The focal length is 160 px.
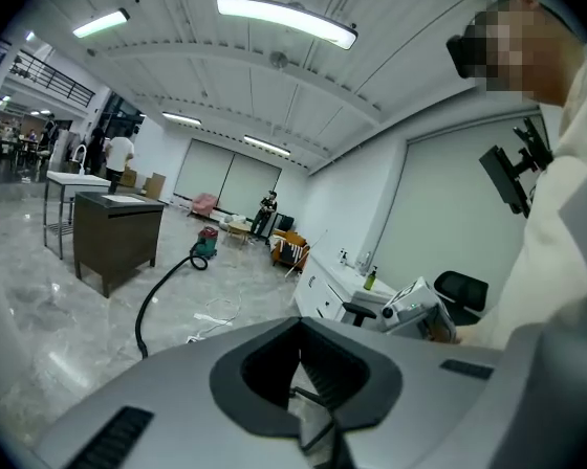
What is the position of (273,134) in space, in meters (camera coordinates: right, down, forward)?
(-0.471, -2.307, 3.315)

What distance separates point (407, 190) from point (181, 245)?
337.0 cm

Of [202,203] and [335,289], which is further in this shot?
[202,203]

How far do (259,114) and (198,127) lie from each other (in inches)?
121.51

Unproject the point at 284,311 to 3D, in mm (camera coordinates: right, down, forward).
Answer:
(-107, 908, 1743)

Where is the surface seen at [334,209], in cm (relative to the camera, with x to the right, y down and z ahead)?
(73.4, -44.2, 275.4)

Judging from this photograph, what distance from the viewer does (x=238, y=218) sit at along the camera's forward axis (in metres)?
5.013

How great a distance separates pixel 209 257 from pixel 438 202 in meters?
3.045

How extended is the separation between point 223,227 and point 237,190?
5.095ft

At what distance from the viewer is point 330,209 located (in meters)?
2.915

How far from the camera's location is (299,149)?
4126 mm

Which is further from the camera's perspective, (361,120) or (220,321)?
(361,120)

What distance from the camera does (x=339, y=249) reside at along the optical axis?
2185 millimetres

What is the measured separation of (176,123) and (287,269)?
21.174ft

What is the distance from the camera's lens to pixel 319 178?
4.359 meters

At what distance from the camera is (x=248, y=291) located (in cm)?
189.8

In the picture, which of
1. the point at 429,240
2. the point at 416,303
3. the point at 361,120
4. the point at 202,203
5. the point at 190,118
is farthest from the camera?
the point at 202,203

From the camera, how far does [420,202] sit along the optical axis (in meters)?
1.311

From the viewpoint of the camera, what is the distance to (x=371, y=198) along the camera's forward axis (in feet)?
6.003

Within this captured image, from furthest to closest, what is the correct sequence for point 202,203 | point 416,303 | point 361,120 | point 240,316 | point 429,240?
point 202,203 → point 361,120 → point 240,316 → point 429,240 → point 416,303

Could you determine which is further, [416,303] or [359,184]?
[359,184]

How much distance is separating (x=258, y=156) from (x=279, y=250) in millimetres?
3819

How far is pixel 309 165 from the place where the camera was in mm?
5138
